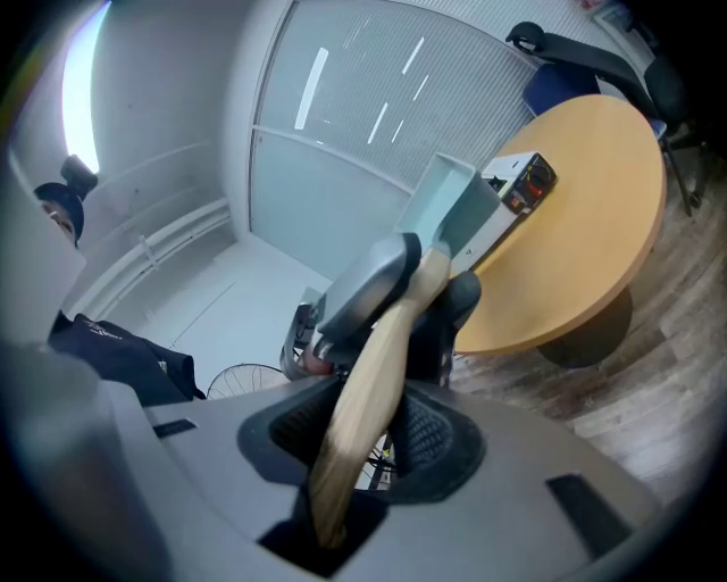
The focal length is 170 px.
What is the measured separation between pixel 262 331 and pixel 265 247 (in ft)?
3.06

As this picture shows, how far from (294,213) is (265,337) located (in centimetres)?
110.2

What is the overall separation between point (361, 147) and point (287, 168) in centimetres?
62.0

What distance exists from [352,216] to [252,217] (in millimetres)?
1145

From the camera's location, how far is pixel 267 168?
114.3cm

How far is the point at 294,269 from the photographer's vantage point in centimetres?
176.2

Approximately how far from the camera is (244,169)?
1176 mm

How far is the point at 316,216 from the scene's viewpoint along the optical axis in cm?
130.6

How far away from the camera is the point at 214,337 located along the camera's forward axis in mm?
1206

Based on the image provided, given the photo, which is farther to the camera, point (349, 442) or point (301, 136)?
point (301, 136)

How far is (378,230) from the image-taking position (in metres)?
1.22

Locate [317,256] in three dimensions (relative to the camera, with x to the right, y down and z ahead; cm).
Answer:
(-44.1, -31.8, 157.4)

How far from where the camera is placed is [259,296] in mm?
1527

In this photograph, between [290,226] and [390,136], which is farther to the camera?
[290,226]

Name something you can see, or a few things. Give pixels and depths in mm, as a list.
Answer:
- handle (368,388): 76 mm

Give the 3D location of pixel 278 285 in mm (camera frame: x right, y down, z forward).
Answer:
(-860, -41, 1626)

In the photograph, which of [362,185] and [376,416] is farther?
[362,185]

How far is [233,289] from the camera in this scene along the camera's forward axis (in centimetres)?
150.1
